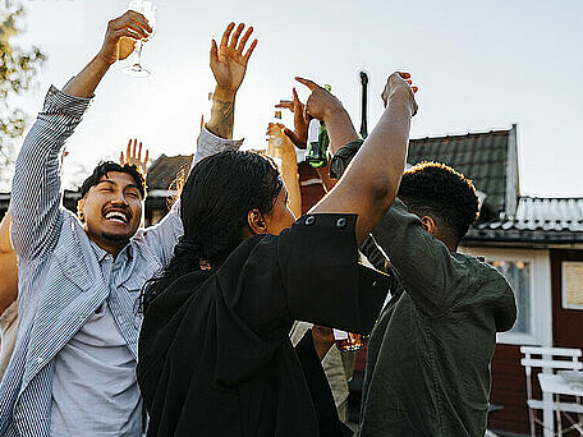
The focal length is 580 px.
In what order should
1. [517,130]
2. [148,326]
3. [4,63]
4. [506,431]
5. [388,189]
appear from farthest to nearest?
[4,63] → [517,130] → [506,431] → [148,326] → [388,189]

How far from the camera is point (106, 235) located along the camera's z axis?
237 cm

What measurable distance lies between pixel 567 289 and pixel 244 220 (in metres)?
9.09

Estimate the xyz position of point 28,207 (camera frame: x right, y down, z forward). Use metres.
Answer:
(-0.93, -0.04, 2.01)

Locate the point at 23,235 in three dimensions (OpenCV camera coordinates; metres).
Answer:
(-0.96, 0.06, 2.04)

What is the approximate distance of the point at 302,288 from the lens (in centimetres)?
110

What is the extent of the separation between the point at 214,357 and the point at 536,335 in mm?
9058

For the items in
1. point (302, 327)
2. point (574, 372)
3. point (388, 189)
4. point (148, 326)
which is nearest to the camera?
point (388, 189)

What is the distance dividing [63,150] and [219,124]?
0.62m

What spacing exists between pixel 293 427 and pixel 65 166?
4.83 feet

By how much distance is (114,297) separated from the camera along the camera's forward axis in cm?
218

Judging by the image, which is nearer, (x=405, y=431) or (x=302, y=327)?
(x=405, y=431)

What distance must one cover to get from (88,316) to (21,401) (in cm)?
35

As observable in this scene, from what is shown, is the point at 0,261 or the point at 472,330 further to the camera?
the point at 0,261

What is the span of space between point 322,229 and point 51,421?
1400 millimetres

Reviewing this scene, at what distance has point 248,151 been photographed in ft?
4.81

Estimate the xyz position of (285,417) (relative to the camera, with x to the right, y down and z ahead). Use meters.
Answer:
(-0.01, 0.41, 1.20)

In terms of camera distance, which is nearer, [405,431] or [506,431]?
[405,431]

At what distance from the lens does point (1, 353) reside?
264 cm

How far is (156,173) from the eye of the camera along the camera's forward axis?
13.0 meters

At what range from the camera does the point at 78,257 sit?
7.19 ft

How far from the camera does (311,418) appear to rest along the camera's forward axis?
1.22 m

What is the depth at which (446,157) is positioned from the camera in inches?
489
